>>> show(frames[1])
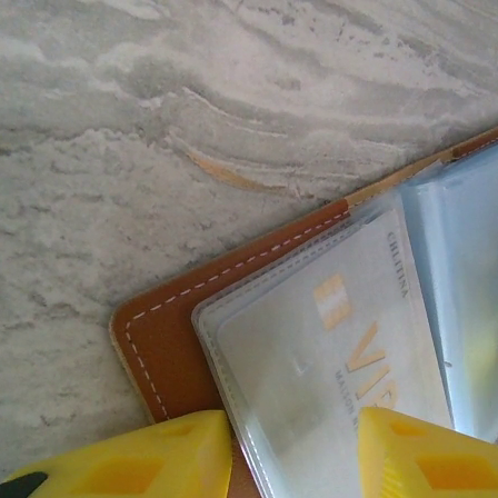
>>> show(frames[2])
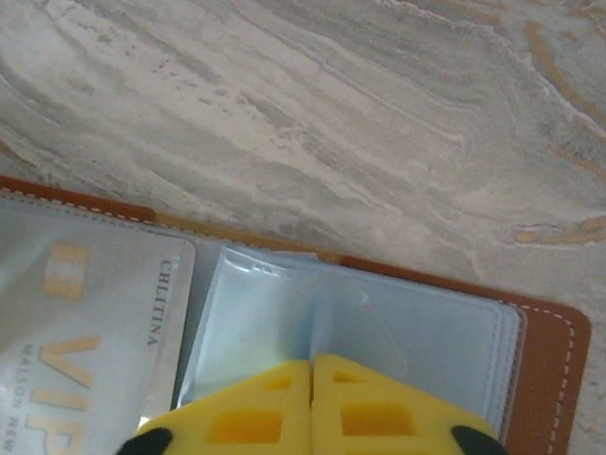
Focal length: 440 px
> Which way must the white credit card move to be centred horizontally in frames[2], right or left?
Right.
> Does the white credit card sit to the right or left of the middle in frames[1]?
Right.
